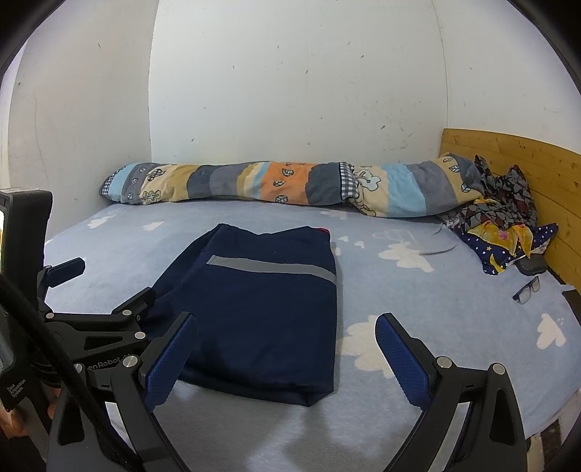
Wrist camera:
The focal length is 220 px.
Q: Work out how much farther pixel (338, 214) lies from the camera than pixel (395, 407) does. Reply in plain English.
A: That's about 53.5cm.
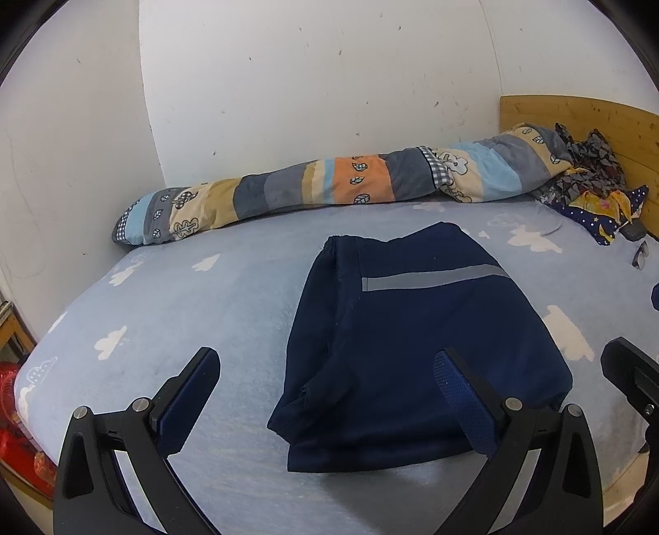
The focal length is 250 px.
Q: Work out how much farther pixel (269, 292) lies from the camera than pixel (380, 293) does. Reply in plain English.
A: That's about 12.9cm.
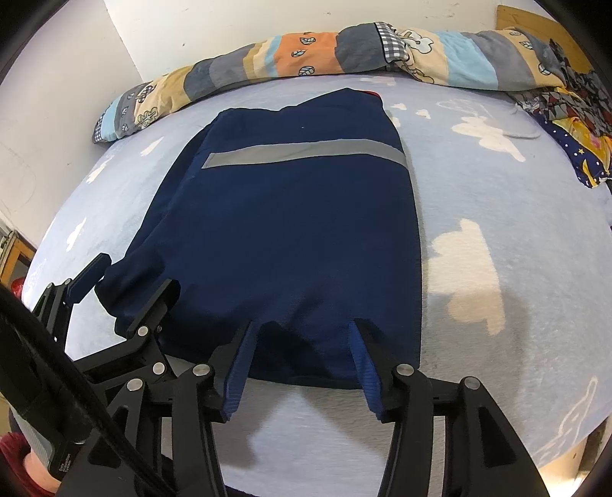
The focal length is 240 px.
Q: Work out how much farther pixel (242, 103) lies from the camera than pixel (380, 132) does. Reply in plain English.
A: That's about 25.4cm.
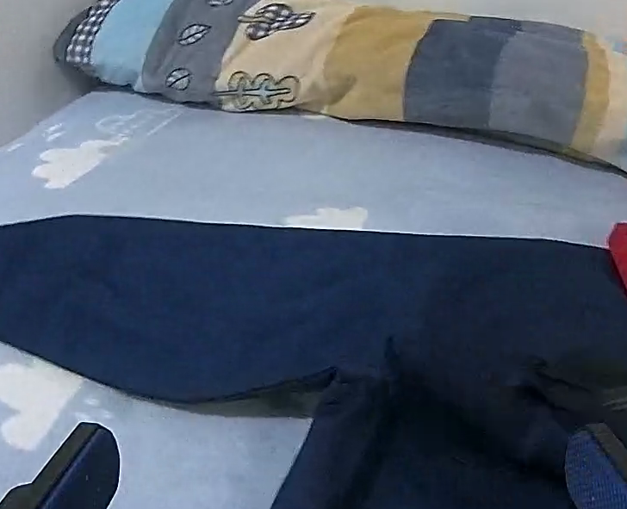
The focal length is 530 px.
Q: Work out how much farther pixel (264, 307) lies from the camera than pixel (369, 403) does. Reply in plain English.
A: That's about 12.4cm.
